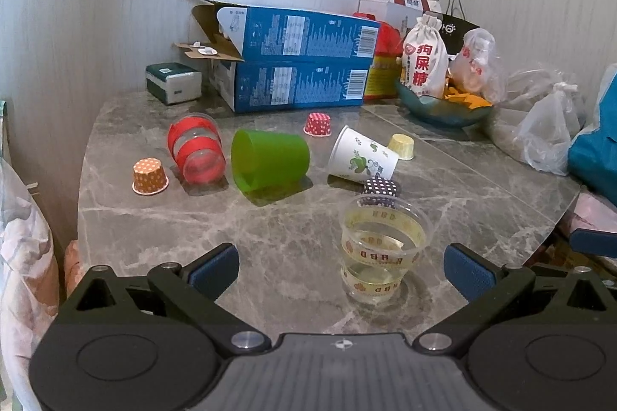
- For someone facing the lens head-on, which arm, left or right, could reach the white pouch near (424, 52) without crossing their body?
- left
- Under the convention that brightness falls off with distance from the lens in a depth image, which object shows up more brightly, the white pouch or the green cup near (266, 158)?
- the green cup
- When pixel columns are numbered from the right, which object has the smaller column index, the green cup near (266, 158) or the white pouch?
- the white pouch
- Suppose the image is mirrored across its vertical midline. Is the bowl near (434, 110) then left or right of centre?
- left
